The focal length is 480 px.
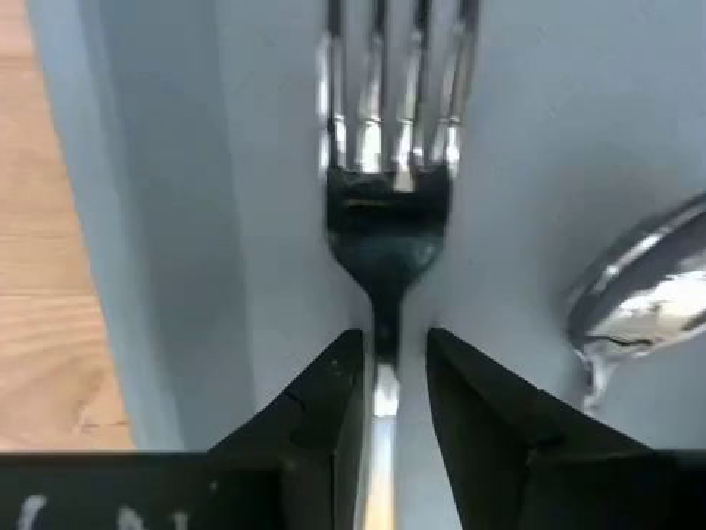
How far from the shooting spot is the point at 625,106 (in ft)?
0.30

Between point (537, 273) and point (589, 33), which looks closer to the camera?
point (589, 33)

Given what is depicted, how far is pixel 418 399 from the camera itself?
0.392ft

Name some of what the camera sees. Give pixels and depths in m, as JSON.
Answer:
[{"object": "fork", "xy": [391, 175], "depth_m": 0.096}]

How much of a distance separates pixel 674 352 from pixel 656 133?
55 mm

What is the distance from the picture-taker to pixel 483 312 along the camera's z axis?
110 mm

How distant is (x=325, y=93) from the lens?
0.09m

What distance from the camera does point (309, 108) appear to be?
92mm

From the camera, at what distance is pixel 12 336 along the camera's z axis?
4.36 inches

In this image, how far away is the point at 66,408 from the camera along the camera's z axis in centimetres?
11.9

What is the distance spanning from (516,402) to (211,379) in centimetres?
7.9

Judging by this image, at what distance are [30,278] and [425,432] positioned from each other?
0.334 feet

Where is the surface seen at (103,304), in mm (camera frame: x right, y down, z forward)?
(-57, 9, 109)

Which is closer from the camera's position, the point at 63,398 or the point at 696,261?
the point at 696,261

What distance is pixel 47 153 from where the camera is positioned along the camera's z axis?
9.5 centimetres

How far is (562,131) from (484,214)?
22 millimetres

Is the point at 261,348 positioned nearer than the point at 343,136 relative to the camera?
No

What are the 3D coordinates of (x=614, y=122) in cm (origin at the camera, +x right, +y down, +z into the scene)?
(5.0, -2.7, 9.2)
